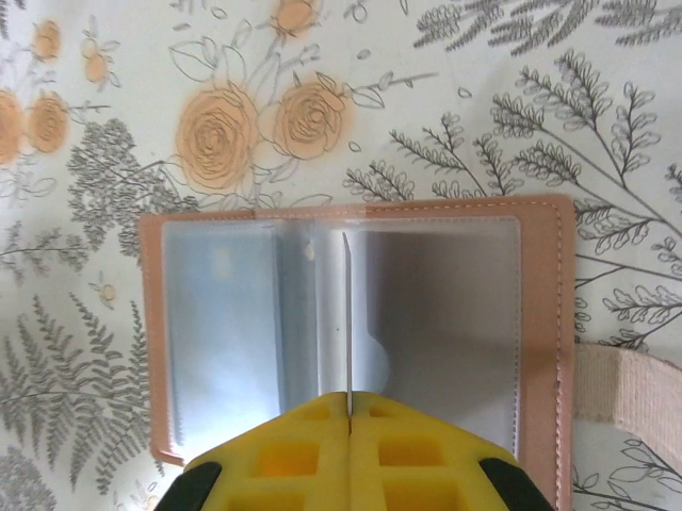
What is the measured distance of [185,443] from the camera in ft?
0.57

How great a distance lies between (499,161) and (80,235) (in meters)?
0.19

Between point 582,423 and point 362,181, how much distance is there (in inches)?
3.80

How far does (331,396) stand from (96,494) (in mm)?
189

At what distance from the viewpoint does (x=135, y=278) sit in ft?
0.60

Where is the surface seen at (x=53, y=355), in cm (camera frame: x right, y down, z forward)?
(-14.9, 5.1, 21.1)

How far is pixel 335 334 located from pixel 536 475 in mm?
74

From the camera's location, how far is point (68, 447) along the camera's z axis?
211 mm

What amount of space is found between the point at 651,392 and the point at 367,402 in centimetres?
8.1

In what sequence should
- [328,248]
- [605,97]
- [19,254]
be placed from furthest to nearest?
[19,254]
[328,248]
[605,97]

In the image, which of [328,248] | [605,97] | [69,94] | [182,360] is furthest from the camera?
[69,94]

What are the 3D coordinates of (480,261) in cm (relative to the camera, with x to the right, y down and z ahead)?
(4.0, 0.2, 12.3)

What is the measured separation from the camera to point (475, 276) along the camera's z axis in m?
0.12

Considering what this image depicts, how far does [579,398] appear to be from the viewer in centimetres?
11.5

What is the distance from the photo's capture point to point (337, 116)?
0.461 feet

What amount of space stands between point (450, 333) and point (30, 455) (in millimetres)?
241

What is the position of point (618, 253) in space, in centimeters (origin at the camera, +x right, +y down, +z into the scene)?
(7.3, 0.0, 11.0)

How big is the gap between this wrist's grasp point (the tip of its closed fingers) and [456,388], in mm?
49

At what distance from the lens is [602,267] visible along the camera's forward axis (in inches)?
4.39

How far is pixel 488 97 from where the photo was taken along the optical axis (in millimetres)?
121

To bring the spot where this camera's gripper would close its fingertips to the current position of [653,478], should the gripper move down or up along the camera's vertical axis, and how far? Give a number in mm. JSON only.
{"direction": "down", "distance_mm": 24}

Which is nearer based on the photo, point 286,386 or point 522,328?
point 522,328

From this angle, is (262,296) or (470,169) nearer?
(470,169)

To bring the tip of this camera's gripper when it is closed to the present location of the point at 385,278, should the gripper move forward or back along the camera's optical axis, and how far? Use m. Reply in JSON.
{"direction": "forward", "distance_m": 0.043}

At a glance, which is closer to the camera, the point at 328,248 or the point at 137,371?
the point at 328,248

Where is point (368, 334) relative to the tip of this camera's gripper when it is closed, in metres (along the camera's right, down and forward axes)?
(0.007, -0.009, 0.046)

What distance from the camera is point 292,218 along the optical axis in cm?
14.9
